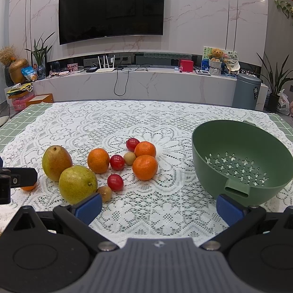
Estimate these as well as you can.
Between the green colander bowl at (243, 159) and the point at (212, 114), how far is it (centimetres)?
25.9 centimetres
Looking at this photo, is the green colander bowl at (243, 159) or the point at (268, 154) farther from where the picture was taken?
the green colander bowl at (243, 159)
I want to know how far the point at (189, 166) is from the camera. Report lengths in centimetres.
34.9 centimetres
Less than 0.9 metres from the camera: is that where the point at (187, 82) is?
no
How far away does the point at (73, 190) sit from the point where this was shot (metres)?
0.245 metres
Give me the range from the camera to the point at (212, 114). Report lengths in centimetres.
57.3 centimetres
